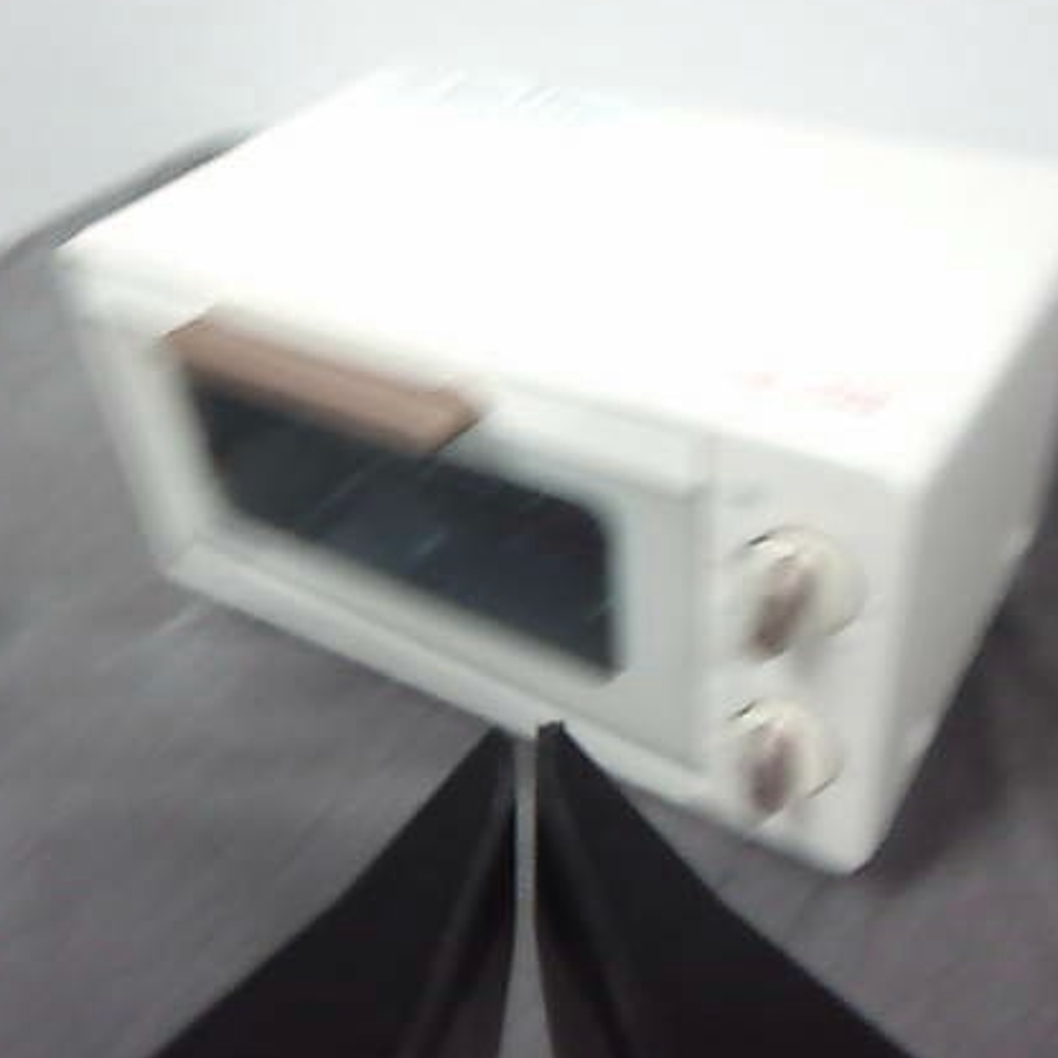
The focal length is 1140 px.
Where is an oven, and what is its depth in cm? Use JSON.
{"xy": [626, 418], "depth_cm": 34.9}
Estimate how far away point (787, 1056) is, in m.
0.067
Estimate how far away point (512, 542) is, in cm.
42.9
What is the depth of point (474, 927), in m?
0.088
